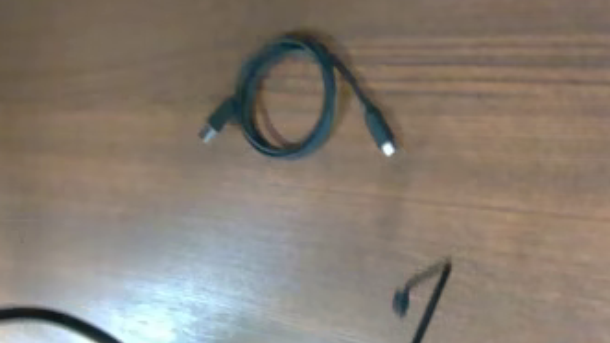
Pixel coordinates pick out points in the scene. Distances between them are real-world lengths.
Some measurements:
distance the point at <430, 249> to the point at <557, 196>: 8.5 centimeters
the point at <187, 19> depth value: 50.8 centimeters
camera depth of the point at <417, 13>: 39.1 centimeters
